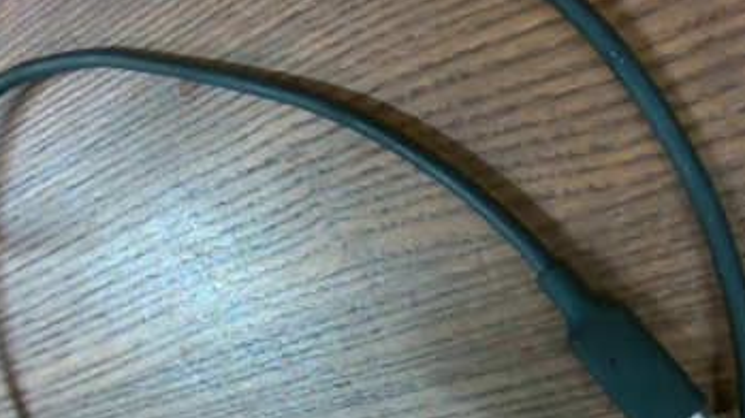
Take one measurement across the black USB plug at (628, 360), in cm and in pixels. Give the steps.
Physical span ≈ 1.2 cm
Endpoints: (599, 385), (654, 339)
Apparent span = √((654 - 599)² + (385 - 339)²) = 72 px
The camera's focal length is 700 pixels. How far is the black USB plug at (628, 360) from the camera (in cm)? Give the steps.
Distance from the camera = focal length · physical span / apparent span = 700 · 1.2 / 72 = 11.7 cm
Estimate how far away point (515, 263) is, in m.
0.13
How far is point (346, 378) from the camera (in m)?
0.14
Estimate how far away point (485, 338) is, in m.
0.13
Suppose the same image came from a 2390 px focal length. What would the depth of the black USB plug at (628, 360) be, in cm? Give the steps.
Distance from the camera = focal length · physical span / apparent span = 2390 · 1.2 / 72 = 39.8 cm
